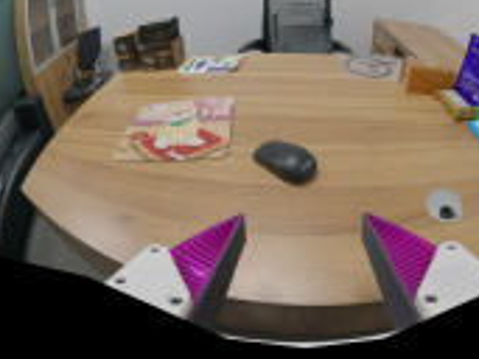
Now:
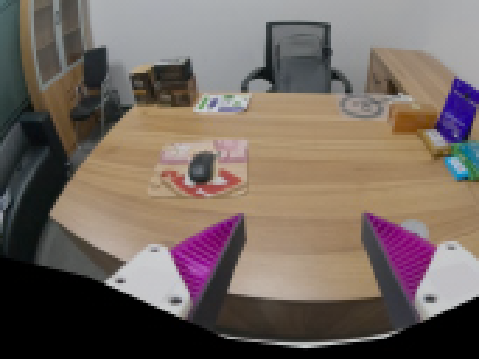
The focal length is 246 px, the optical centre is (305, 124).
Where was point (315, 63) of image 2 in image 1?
[315, 32]
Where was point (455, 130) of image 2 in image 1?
[475, 92]
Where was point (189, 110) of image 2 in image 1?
[173, 72]
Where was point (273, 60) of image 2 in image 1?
[270, 30]
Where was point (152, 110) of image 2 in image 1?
[135, 76]
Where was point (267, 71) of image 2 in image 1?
[264, 42]
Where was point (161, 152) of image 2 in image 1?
[135, 114]
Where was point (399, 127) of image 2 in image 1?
[412, 87]
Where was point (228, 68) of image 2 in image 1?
[224, 44]
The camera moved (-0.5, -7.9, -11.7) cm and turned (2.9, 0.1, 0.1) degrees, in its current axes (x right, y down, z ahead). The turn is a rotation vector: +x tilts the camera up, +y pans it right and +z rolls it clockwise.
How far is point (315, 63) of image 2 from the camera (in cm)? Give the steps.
Same point in image 1: (315, 32)
Lens distortion: too large to triangulate
Estimated depth ≈ 145.5 cm
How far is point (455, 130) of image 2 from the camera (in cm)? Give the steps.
Same point in image 1: (475, 92)
Lens distortion: too large to triangulate
Estimated depth ≈ 67.9 cm
